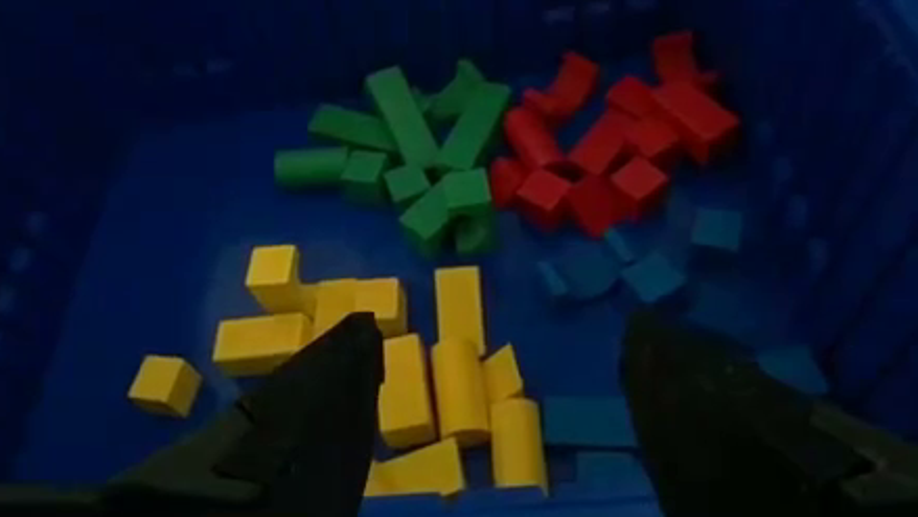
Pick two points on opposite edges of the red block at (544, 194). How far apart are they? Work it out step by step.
Real size ≈ 3.6 cm
Edges: (531, 221), (555, 174)
Size in pixels = sqrt((555 - 531)^2 + (221 - 174)^2) = 53 px
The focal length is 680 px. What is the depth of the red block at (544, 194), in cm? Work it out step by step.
Distance from the camera = focal length * real size / size in pixels = 680 * 3.6 / 53 = 46.2 cm
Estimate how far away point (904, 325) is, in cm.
29.1
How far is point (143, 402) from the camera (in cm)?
42.7
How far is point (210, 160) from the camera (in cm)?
57.7
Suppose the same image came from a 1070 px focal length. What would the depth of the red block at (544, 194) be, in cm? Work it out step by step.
Distance from the camera = focal length * real size / size in pixels = 1070 * 3.6 / 53 = 72.7 cm
